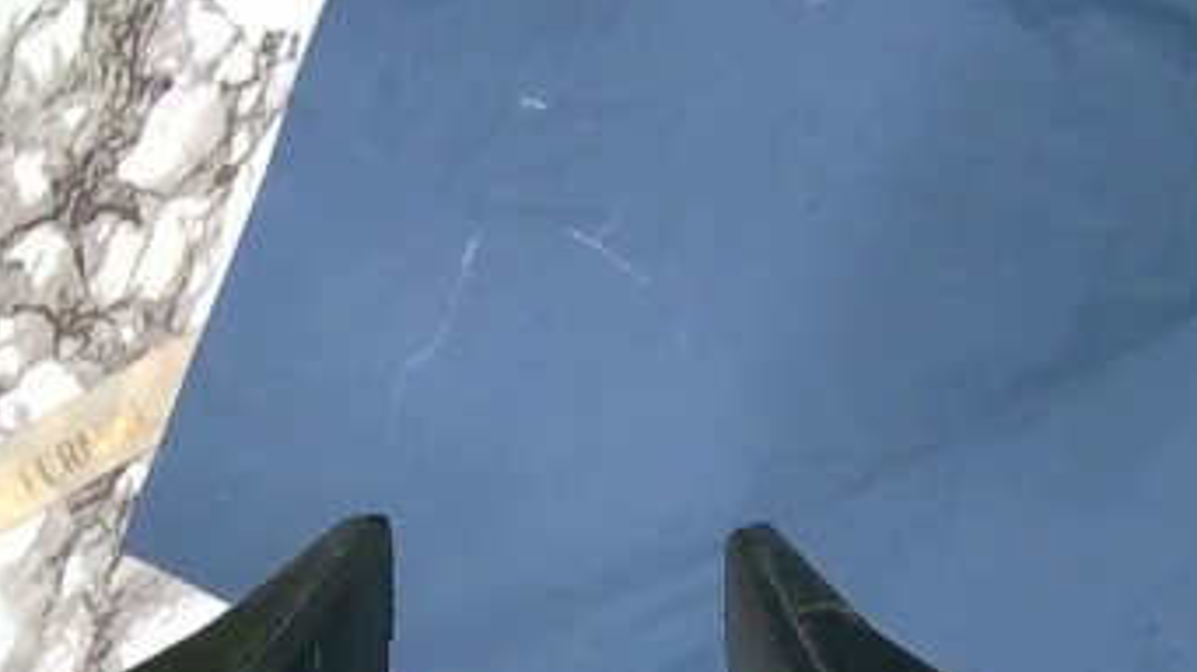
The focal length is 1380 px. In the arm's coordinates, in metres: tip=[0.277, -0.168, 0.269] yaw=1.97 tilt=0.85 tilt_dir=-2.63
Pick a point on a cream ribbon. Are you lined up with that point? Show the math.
Cream ribbon: pixel (99, 432)
Spot straight below the gripper: (703, 416)
Error right in the picture: about -0.187 m
Error up in the picture: about -0.007 m
Picture right, in the arm's axes = (cos(yaw), sin(yaw)) = (cos(1.97), sin(1.97)) = (-0.389, 0.921)
Picture up, in the arm's axes = (-sin(yaw), cos(yaw)) = (-0.921, -0.389)
Move = error right * picture right + error up * picture up = -0.187 * (-0.389, 0.921) + (-0.007) * (-0.921, -0.389) = (0.079, -0.170) m
New position = tip + move = (0.277, -0.168) + (0.079, -0.170) = (0.356, -0.338) m
Length of the move = sqrt(0.079^2 + (-0.170)^2) = 0.187 m
Lined up (within 0.02 m)? 0.187 >= 0.02, so no
